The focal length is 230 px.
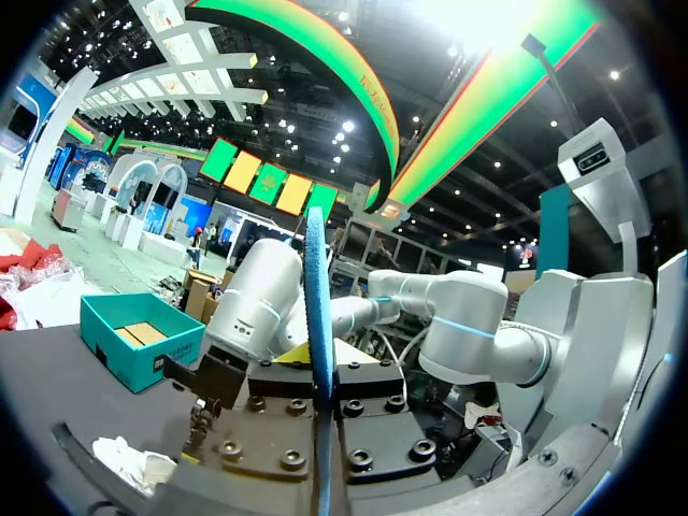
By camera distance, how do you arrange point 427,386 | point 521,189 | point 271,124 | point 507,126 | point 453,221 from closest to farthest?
point 427,386
point 507,126
point 521,189
point 271,124
point 453,221

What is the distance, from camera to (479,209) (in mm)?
6015

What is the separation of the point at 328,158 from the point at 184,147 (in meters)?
5.253

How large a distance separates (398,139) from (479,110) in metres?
2.369

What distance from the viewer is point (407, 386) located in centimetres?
226.9

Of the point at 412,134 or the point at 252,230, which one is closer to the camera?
the point at 412,134

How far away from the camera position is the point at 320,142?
6.149m

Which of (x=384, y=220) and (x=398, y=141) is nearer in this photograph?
(x=398, y=141)

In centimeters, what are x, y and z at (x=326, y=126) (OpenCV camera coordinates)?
(-21.0, -352.1, 549.9)

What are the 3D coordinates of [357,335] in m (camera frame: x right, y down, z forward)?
(0.252, 0.865, 2.344)

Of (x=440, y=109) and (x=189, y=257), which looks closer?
(x=440, y=109)

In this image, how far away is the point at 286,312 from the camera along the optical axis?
32.9cm

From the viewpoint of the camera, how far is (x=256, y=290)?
305 millimetres

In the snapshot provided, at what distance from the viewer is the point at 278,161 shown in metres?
7.130

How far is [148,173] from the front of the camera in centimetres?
427.3

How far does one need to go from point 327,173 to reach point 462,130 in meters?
4.707

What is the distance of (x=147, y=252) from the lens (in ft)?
13.595

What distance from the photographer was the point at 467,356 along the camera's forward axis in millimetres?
277

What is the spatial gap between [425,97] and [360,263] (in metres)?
4.314

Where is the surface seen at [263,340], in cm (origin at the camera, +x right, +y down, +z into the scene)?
(-9.7, 11.8, 29.1)

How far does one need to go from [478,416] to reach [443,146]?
4.820 m

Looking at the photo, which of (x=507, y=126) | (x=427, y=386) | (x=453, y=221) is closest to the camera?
(x=427, y=386)

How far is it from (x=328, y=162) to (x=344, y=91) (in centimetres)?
338.7
